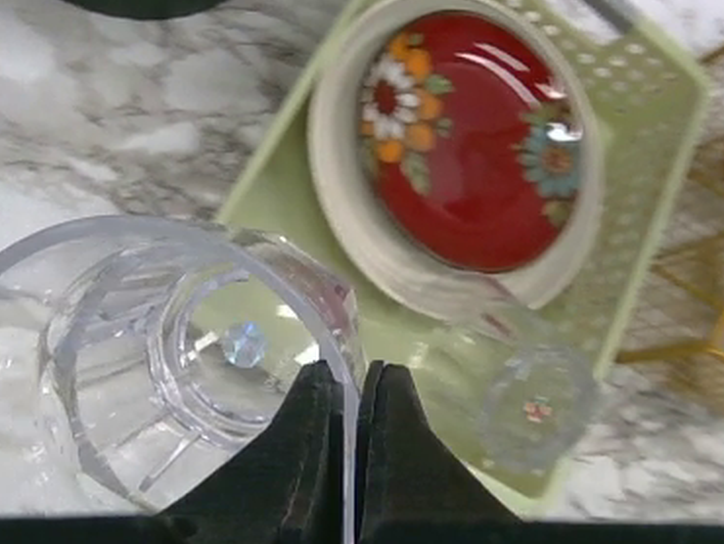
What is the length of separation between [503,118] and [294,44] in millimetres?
137

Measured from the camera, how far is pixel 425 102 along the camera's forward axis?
1.506 feet

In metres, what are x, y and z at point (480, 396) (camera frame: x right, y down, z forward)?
(0.055, 0.057, 0.352)

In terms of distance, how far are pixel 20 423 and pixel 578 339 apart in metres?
0.33

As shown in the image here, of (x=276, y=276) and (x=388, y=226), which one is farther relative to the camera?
(x=388, y=226)

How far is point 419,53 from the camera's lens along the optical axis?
0.46 m

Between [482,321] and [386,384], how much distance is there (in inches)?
10.43

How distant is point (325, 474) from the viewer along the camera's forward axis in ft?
0.30

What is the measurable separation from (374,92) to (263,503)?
38.0 cm

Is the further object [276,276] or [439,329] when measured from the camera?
[439,329]

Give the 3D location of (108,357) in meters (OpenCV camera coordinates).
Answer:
(-0.061, 0.021, 0.187)

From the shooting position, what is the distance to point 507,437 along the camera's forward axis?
35.7 centimetres

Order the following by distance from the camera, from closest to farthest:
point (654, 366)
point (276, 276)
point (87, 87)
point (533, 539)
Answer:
point (533, 539) → point (276, 276) → point (87, 87) → point (654, 366)

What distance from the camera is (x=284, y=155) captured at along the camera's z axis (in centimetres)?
44.1

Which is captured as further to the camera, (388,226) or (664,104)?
(664,104)

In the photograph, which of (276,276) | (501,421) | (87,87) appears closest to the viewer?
(276,276)

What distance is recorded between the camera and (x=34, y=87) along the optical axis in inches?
15.89

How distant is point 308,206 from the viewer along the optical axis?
442 mm

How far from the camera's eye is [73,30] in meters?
0.42

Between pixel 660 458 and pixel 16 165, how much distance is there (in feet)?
1.40

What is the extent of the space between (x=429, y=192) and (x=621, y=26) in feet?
0.51

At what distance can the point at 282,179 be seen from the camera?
439 millimetres

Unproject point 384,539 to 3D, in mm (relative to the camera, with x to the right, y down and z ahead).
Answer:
(1, 12, 34)
